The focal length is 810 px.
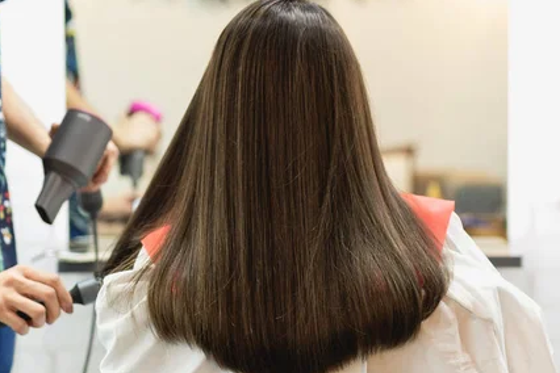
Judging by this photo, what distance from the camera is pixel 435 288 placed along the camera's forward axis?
93 centimetres

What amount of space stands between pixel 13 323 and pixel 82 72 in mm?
1156

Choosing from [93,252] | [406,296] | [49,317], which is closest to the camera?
[406,296]

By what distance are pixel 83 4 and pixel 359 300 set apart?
4.75 ft

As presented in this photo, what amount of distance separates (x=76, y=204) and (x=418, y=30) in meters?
1.00

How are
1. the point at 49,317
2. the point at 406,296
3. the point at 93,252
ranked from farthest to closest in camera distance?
the point at 93,252 → the point at 49,317 → the point at 406,296

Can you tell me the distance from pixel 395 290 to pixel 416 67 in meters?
1.30

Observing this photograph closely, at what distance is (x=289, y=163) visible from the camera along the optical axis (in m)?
0.94

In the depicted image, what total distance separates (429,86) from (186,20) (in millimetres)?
659

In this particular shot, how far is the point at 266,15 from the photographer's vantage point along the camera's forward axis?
949 millimetres

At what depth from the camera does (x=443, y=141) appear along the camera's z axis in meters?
2.12

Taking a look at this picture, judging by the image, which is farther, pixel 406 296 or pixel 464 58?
pixel 464 58

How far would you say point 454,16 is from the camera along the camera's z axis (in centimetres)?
210

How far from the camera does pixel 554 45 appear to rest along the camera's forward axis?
2090 millimetres

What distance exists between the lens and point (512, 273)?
211cm

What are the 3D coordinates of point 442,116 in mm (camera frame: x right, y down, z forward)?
(425, -184, 2120)

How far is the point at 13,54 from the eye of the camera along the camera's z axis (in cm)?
207

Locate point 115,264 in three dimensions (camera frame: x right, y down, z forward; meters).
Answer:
(-0.23, 0.11, 1.14)

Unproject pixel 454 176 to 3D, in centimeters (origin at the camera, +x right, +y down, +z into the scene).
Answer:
(46, -3, 213)

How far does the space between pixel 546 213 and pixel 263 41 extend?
140cm

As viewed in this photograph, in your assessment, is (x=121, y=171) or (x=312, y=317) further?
(x=121, y=171)

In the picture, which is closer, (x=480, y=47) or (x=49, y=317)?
(x=49, y=317)

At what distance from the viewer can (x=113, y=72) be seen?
2.11 metres
